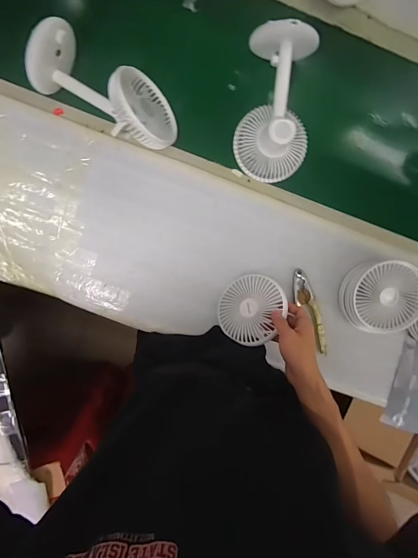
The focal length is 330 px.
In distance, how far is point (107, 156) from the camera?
602 millimetres

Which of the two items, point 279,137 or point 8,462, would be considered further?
point 8,462

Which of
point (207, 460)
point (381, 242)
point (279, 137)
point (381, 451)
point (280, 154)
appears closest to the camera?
point (207, 460)

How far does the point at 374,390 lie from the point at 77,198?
716 mm

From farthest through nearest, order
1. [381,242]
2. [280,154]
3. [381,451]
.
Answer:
[381,451] > [381,242] > [280,154]

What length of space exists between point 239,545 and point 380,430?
0.87 m

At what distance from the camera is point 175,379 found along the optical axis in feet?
1.63

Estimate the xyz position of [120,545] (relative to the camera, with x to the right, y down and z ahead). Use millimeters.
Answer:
(-61, 184, 225)

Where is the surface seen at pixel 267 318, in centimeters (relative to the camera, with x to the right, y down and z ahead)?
(10.2, 6.9, 56.7)

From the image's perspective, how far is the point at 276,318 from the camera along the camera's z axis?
1.792 feet

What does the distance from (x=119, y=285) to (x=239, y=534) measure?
0.44 m

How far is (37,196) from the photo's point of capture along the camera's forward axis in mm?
601

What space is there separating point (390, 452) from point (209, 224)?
3.319ft

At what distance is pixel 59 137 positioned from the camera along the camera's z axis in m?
0.59

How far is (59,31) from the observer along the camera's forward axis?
50.2cm

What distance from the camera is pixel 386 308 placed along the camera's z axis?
60.2 cm

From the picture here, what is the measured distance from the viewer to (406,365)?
26.76 inches

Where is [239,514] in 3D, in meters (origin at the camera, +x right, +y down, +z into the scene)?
(0.043, 0.330, 0.457)

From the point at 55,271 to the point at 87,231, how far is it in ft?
0.33

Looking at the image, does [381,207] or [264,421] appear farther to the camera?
[381,207]

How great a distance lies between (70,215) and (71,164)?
0.299 ft

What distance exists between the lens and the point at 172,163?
62.9 cm

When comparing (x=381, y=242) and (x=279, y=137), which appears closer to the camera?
(x=279, y=137)
